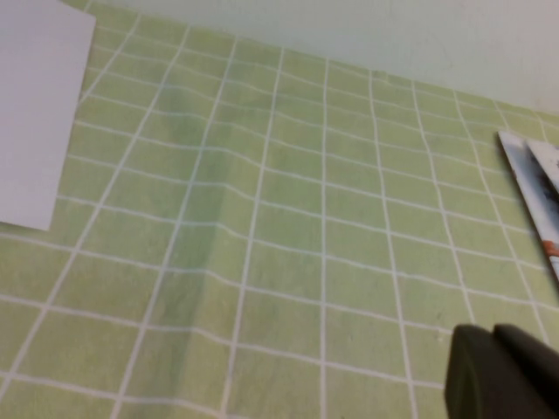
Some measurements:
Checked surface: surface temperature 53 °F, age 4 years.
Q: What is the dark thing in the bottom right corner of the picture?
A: It looks like part of the robot's or hand-held gripper.
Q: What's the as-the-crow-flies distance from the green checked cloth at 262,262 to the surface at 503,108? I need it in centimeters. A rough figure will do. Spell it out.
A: Thirty-nine centimetres.
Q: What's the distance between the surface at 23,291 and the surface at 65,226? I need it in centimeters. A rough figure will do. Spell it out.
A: Five centimetres.
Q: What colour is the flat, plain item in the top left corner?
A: White or pale grey.
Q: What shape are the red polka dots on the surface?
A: There are no dots; it has pale crossing lines.
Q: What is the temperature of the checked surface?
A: The checked surface is at 53 °F.
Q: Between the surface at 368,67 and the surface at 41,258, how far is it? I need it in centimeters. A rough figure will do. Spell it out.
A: Forty centimetres.
